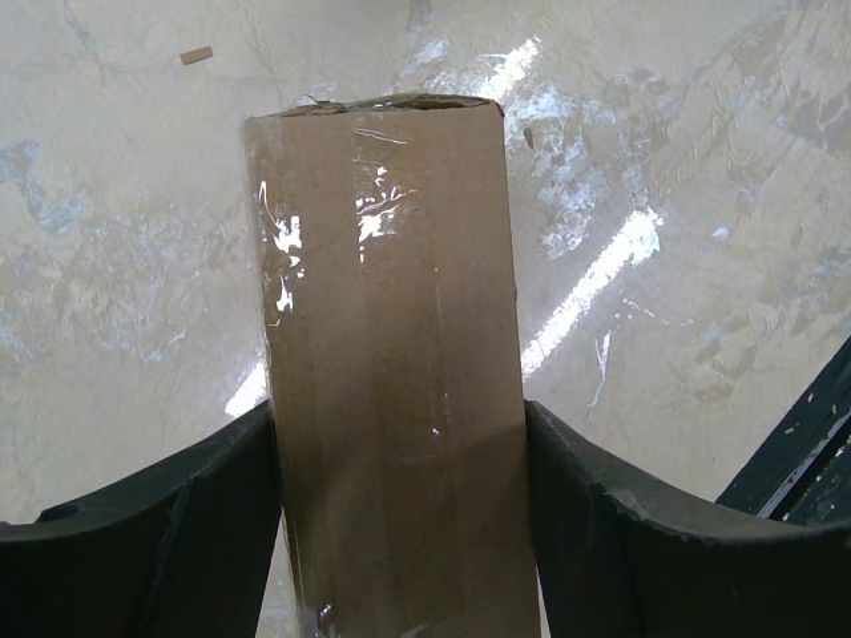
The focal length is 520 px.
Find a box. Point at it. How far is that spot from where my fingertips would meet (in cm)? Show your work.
Where the fingertips would meet: at (405, 408), depth ≈ 14.8 cm
Box: at (382, 198), depth ≈ 12.0 cm
Forward = object depth - fingertip depth = 12.0 - 14.8 = -2.8 cm
Right of the fingertips ≈ -0.4 cm
Down from the fingertips ≈ -5.3 cm
Total distance = sqrt(forward^2 + right^2 + down^2) = sqrt((-2.8)^2 + (-0.4)^2 + (-5.3)^2) = 6.0 cm
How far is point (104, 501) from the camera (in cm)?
7.6
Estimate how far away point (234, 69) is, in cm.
29.2
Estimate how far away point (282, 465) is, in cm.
12.2
